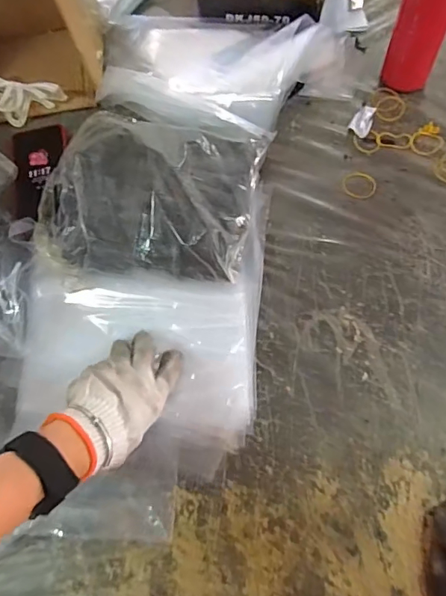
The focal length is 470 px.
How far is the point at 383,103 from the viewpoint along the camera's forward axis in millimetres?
645

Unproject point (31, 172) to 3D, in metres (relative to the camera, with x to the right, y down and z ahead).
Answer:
(-0.262, -0.173, 0.638)

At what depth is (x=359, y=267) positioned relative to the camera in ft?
1.847

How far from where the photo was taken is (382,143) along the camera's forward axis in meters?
0.623

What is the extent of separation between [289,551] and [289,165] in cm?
44.9

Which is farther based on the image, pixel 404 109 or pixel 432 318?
pixel 404 109

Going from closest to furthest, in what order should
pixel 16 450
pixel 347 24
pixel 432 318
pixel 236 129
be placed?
pixel 16 450 → pixel 432 318 → pixel 236 129 → pixel 347 24

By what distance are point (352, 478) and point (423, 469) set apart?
0.232 feet

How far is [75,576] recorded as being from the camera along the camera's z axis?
1.541ft

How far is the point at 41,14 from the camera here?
2.319ft

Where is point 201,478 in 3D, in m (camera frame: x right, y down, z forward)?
(-0.022, 0.183, 0.491)

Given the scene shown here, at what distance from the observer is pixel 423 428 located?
49.7cm

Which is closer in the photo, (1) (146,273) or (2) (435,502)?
(2) (435,502)

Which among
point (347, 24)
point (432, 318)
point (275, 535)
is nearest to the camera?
point (275, 535)

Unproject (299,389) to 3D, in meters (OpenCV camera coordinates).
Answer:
(0.083, 0.098, 0.519)

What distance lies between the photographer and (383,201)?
0.592 meters

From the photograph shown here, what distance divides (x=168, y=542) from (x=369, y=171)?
49.2cm

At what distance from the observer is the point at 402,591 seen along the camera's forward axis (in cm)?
44.9

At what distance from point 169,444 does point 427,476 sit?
26.3 centimetres

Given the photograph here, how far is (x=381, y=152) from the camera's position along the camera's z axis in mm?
619

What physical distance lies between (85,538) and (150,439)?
111 mm

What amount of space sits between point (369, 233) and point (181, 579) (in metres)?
0.426

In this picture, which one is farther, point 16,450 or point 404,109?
point 404,109
